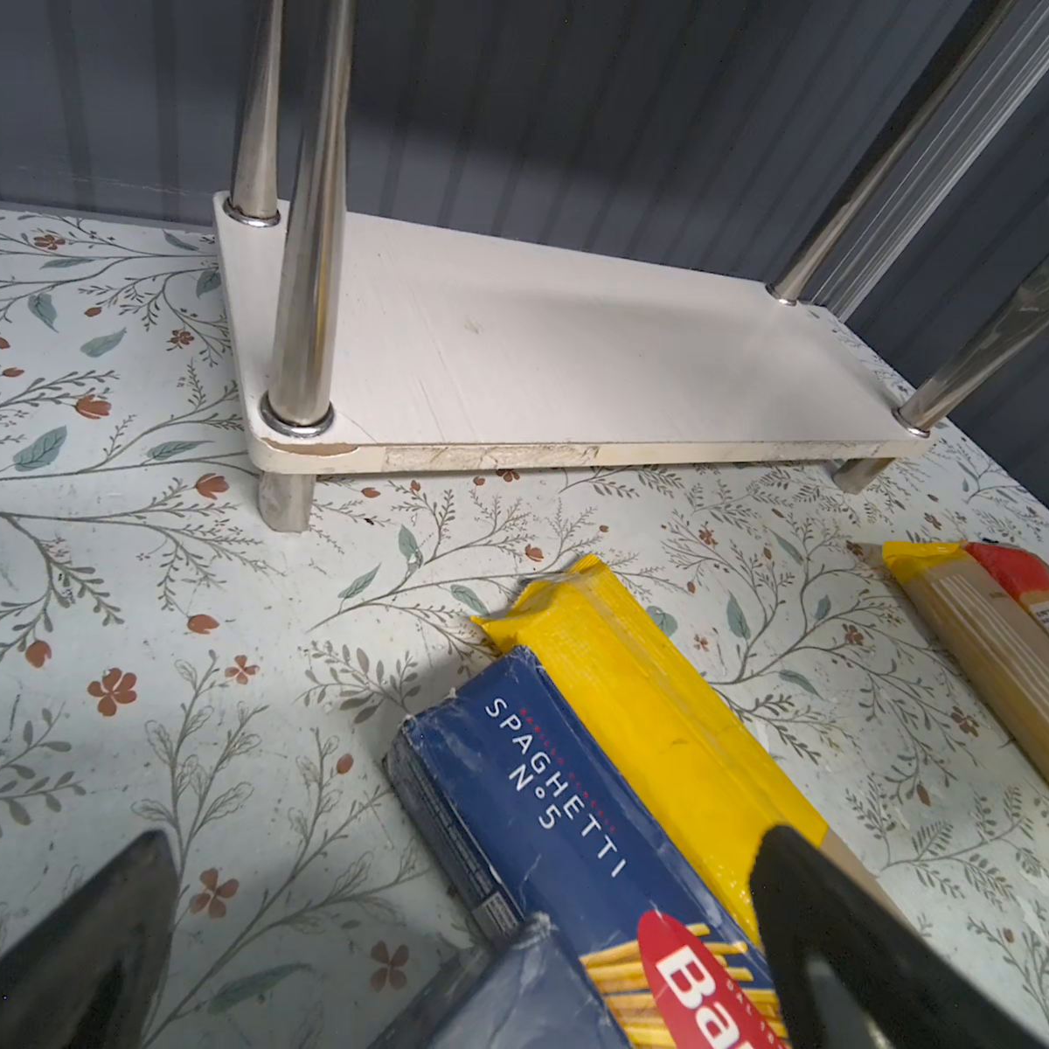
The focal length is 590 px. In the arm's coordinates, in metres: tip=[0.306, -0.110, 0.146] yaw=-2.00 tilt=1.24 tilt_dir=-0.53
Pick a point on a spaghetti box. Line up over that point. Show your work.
Spaghetti box: at (536, 824)
Spot straight below the gripper: (344, 998)
Gap right in the image ≈ 0.053 m
Gap up in the image ≈ 0.040 m
Image right, in the arm's axes = (cos(yaw), sin(yaw)) = (cos(-2.00), sin(-2.00)) = (-0.416, -0.909)
Image up, in the arm's axes = (-sin(yaw), cos(yaw)) = (0.909, -0.416)
Move = gap right · image right + gap up · image up = 0.053 · (-0.416, -0.909) + 0.040 · (0.909, -0.416) = (0.014, -0.065) m
New position = tip + move = (0.306, -0.110) + (0.014, -0.065) = (0.320, -0.175) m
Distance to move = √(0.014² + (-0.065)²) = 0.066 m
Lined up to begin with (within 0.02 m)? 0.066 ≥ 0.02, so no
